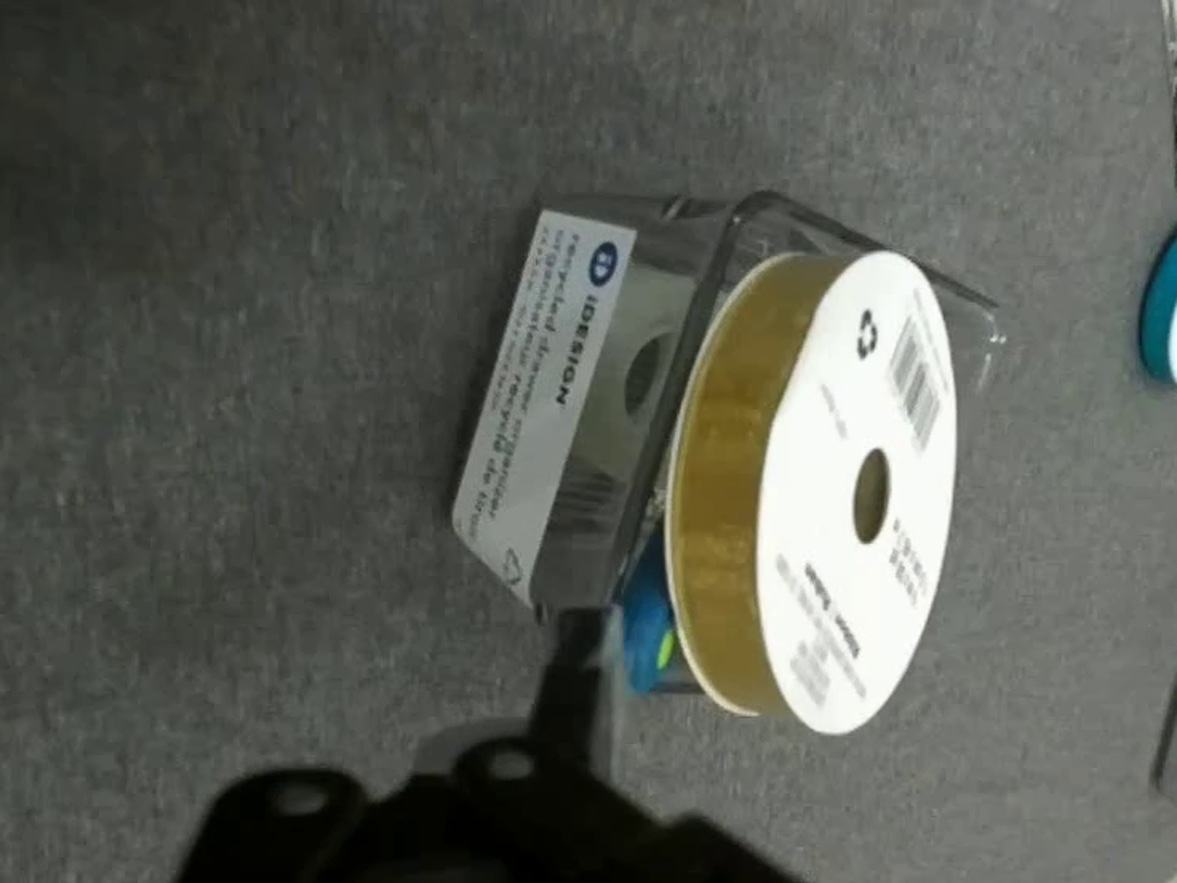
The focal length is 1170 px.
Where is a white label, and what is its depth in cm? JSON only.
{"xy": [579, 250], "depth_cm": 25.0}
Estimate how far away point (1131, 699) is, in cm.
61.8
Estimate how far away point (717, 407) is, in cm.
20.9
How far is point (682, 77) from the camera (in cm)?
28.9
